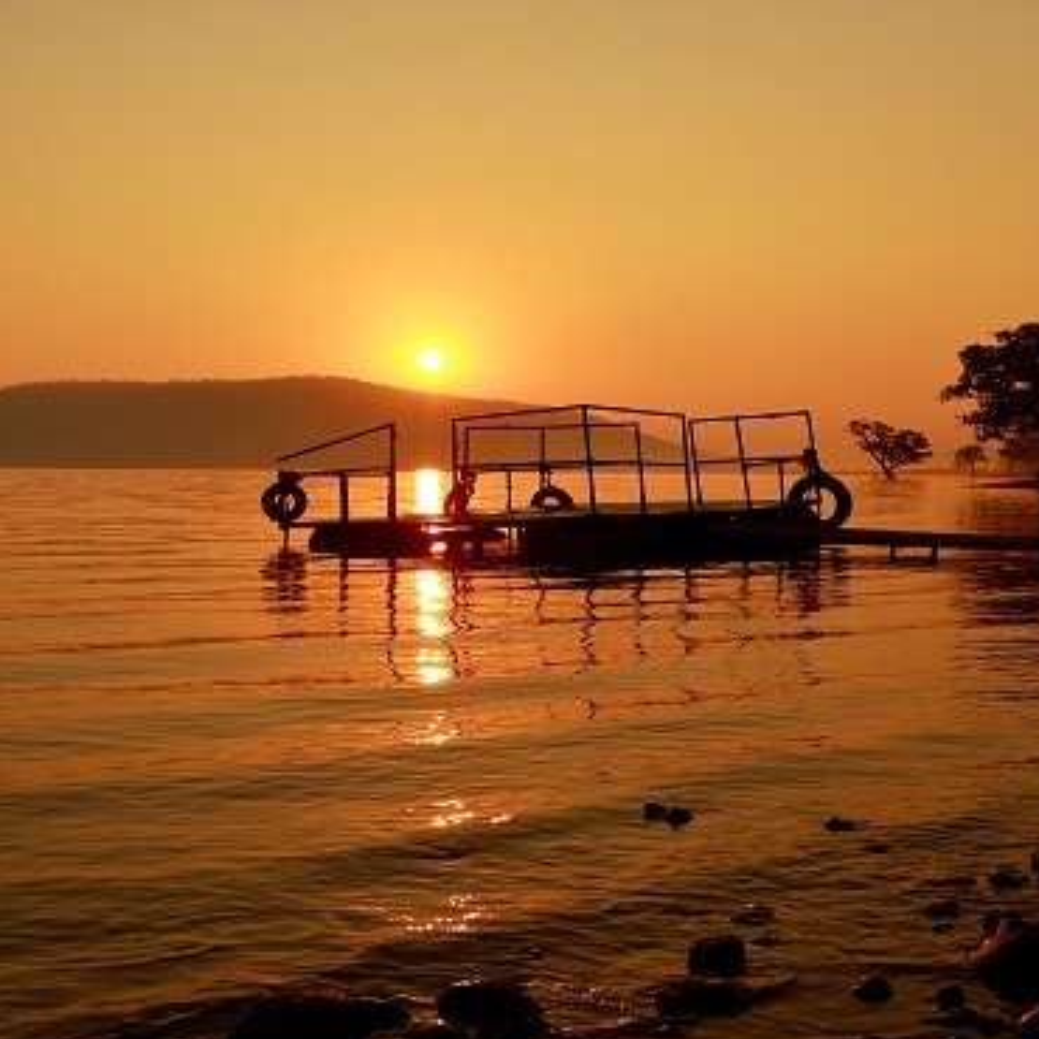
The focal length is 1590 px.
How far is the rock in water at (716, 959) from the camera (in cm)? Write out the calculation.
Edges: (685, 956), (748, 956)
True size ≈ 31.8 cm
Size in the image = 748 - 685 = 63 px
Distance = focal length × true size / size in the image = 1590 × 31.8 / 63 = 802.6 cm
